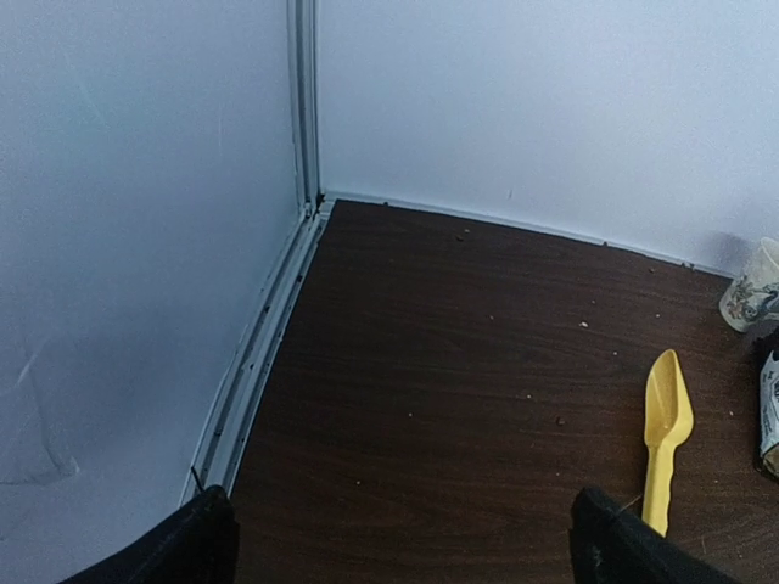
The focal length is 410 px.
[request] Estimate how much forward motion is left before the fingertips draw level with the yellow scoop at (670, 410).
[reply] 8.8in.
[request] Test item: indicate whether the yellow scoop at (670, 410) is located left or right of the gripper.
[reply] Right.
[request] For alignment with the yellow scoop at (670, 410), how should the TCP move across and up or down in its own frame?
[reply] Right 11.2in; down 6.5in.
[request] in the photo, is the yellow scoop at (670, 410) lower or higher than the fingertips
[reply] Higher.
